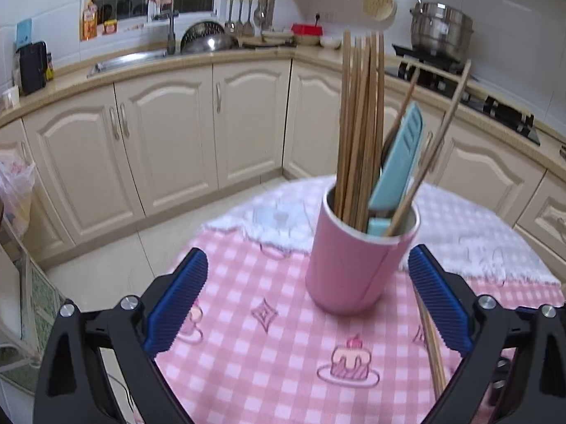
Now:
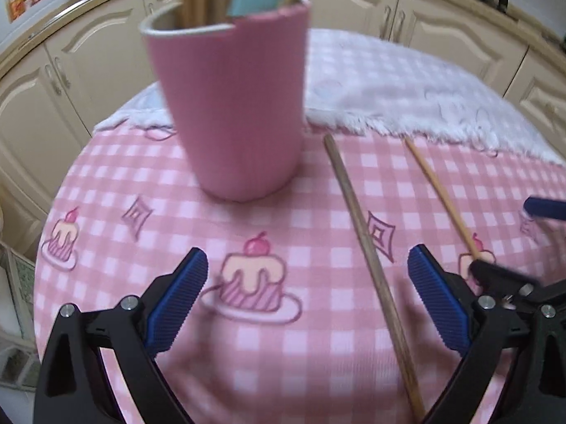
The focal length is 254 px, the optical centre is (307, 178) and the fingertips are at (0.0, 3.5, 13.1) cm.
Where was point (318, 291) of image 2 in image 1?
[389, 369]
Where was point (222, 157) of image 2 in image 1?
[351, 293]
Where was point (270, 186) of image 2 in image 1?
[364, 307]
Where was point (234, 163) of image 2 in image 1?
[355, 296]
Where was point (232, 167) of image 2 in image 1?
[353, 299]
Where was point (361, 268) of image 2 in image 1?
[413, 357]
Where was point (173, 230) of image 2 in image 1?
[296, 328]
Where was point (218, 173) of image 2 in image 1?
[339, 299]
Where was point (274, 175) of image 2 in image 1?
[369, 301]
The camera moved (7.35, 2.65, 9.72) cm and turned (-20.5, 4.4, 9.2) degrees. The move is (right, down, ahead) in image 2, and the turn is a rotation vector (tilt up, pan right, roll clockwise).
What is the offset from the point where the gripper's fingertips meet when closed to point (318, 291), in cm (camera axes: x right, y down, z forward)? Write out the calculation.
Same point in image 1: (389, 369)
Lens distortion: too large to triangulate
Depth by eye: about 12.7 cm
Right of the camera: about 0.6 cm
Down from the camera: about 6.1 cm
From the fingertips = (right, down, depth) - fingertips = (0.6, 6.1, 12.7) - (0.0, 3.5, 13.1) = (0.6, 2.6, -0.4) cm
Would closing now pinch that exact spot? no
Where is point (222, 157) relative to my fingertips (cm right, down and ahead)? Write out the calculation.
Same point in image 1: (351, 293)
Lens distortion: too large to triangulate
Depth by eye: about 12.3 cm
Right of the camera: about -4.3 cm
Down from the camera: about -1.1 cm
From the fingertips = (right, down, depth) - fingertips = (-4.3, -1.1, 12.3) - (0.0, 3.5, 13.1) = (-4.3, -4.6, -0.8) cm
Would closing now pinch that exact spot? no
